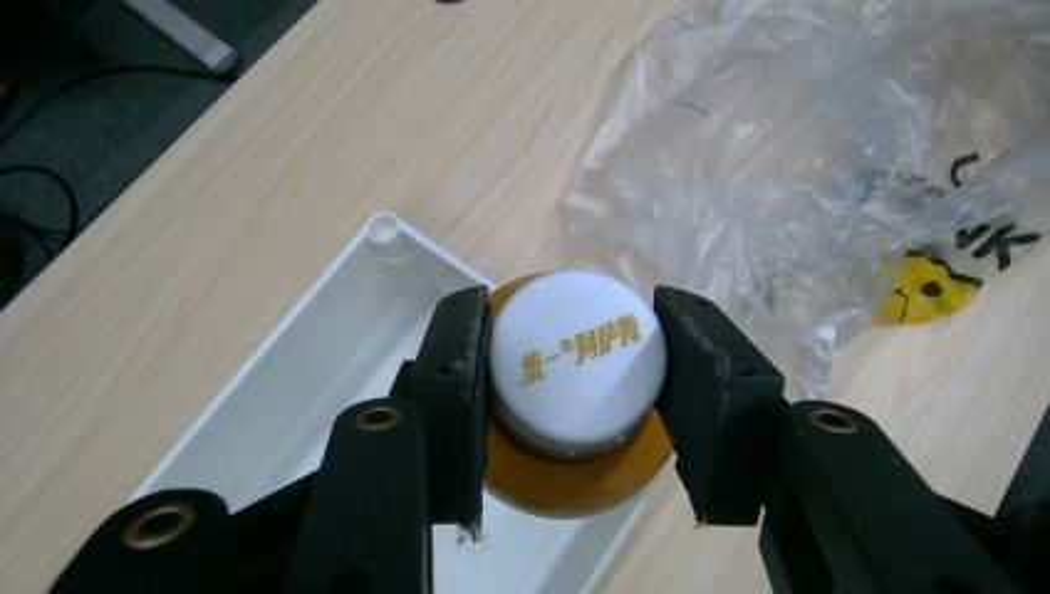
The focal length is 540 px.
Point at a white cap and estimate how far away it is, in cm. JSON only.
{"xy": [578, 355], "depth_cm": 9.0}
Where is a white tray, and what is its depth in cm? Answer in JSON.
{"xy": [333, 352], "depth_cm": 33.5}
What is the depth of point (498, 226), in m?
0.379
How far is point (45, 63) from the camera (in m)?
1.339
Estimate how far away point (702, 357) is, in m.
0.081
